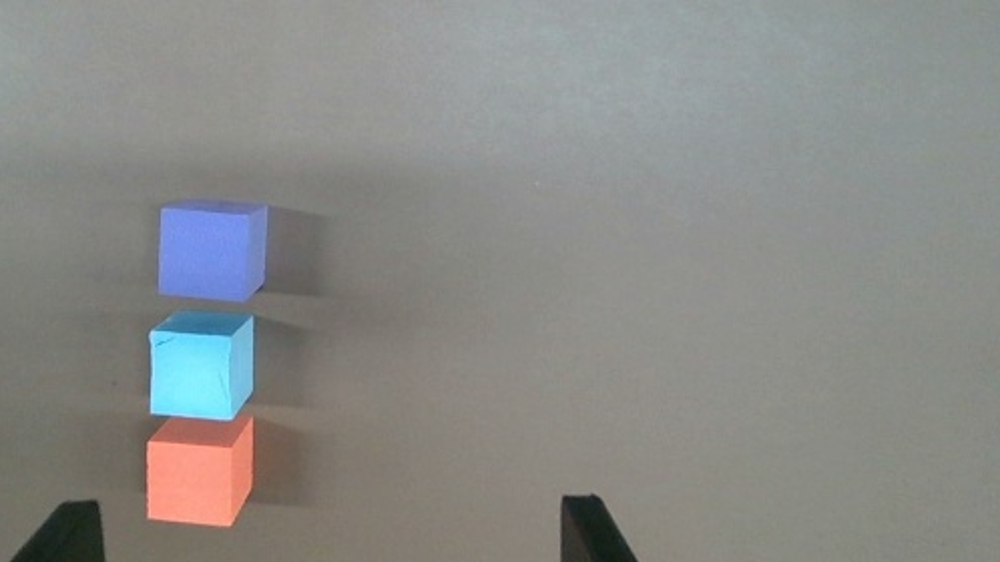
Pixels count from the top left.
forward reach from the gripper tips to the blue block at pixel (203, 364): 0.362 m
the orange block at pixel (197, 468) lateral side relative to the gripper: Left
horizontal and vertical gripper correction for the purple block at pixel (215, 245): 0.098 m to the left; 0.007 m up
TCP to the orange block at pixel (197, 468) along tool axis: 0.368 m
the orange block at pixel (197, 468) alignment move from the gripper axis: 0.117 m to the left; 0.153 m down
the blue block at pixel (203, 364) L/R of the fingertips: Left
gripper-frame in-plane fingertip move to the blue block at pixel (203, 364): 0.109 m to the left; 0.076 m down
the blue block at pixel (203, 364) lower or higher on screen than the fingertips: Higher
